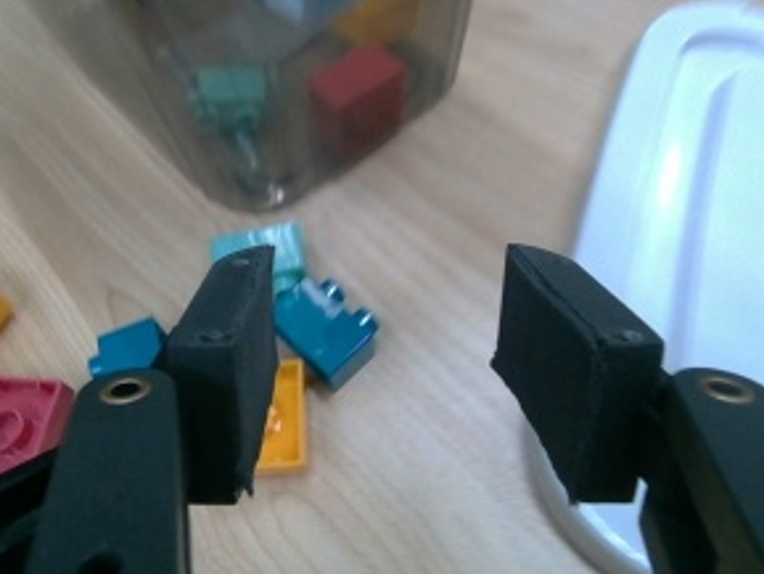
The distance from the camera to the blue brick at (326, 331) comes out to 18 cm.
Measured point to point, the blue brick at (326, 331) and the container at (268, 48) are 9 cm apart.
Measured across, the blue brick at (326, 331) comes to 2 cm.
The estimated length of the blue brick at (326, 331) is 4 cm.
